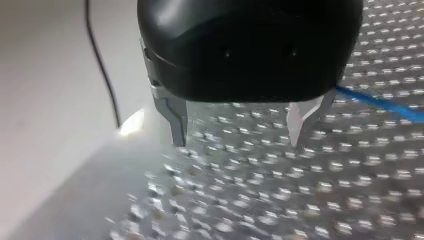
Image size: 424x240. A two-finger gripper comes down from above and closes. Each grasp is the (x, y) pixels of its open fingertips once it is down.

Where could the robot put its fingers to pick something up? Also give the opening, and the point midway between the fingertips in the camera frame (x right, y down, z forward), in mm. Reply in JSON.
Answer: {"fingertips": [[385, 96], [386, 122]], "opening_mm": 28, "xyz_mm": [135, -16, 242]}

